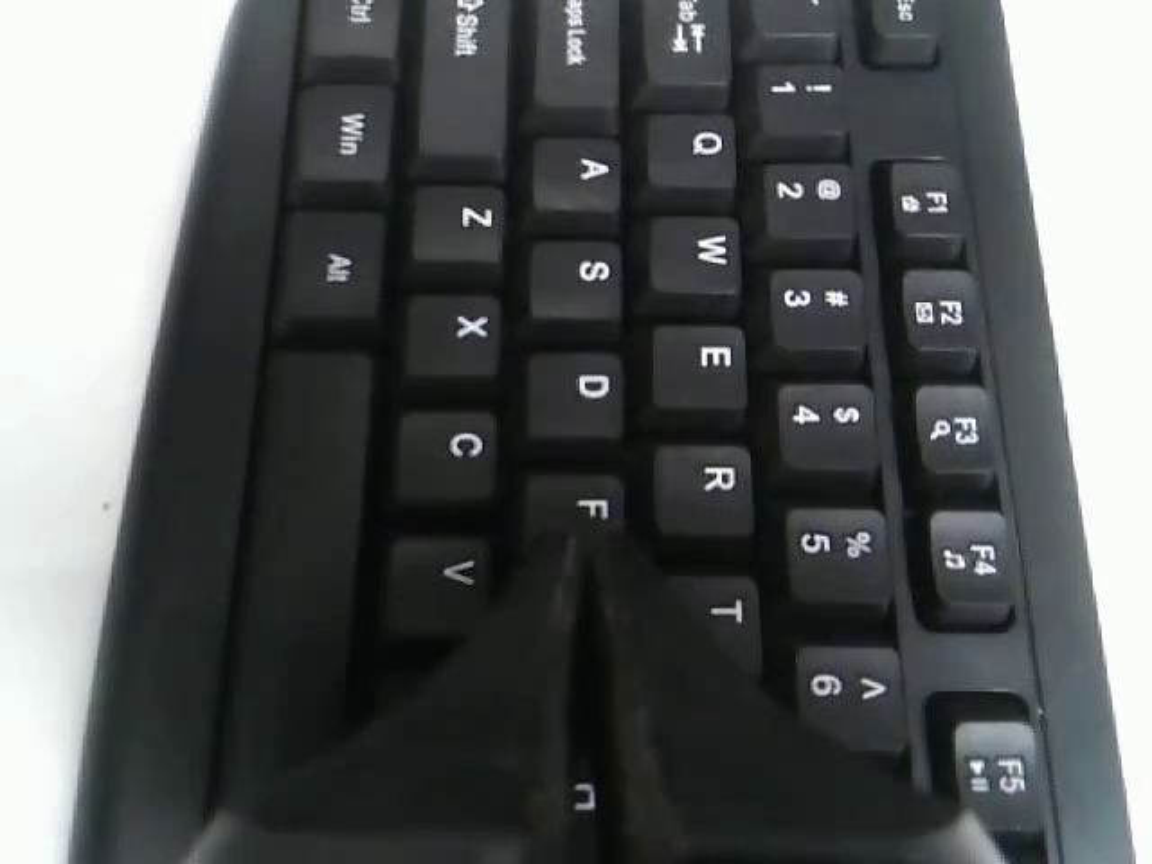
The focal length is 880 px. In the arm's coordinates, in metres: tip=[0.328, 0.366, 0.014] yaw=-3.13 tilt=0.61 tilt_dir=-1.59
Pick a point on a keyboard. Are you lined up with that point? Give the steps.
Keyboard: pixel (674, 274)
Spot straight below the gripper: (584, 643)
Offset right in the image ~ 0.014 m
Offset up in the image ~ 0.056 m
Image right, in the arm's axes = (cos(yaw), sin(yaw)) = (cos(-3.13), sin(-3.13)) = (-1.000, -0.012)
Image up, in the arm's axes = (-sin(yaw), cos(yaw)) = (0.012, -1.000)
Move = offset right * image right + offset up * image up = 0.014 * (-1.000, -0.012) + 0.056 * (0.012, -1.000) = (-0.013, -0.056) m
Goal = tip + move = (0.328, 0.366) + (-0.013, -0.056) = (0.315, 0.310) m
Distance to move = sqrt((-0.013)**2 + (-0.056)**2) = 0.057 m
Lined up (within 0.02 m)? 0.057 >= 0.02, so no
